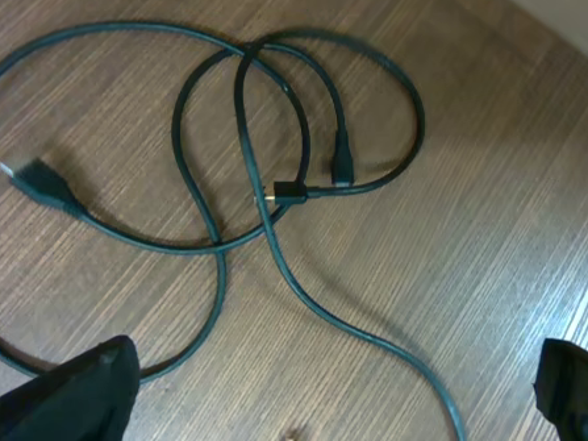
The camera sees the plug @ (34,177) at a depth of 26.6 cm.
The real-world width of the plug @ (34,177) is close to 2.2 cm.
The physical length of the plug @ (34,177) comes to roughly 5.9 cm.
